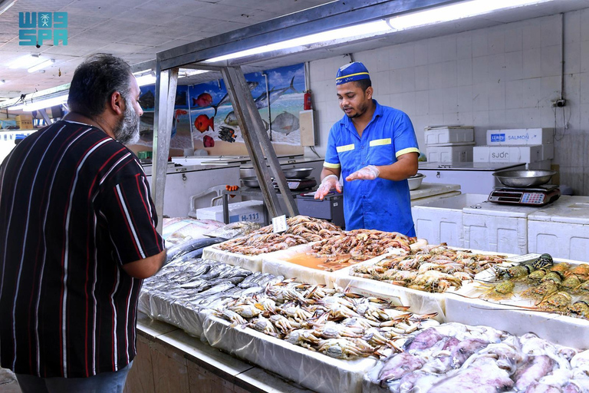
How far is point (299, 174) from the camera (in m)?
5.734
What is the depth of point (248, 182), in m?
5.828
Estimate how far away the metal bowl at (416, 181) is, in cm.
532.0
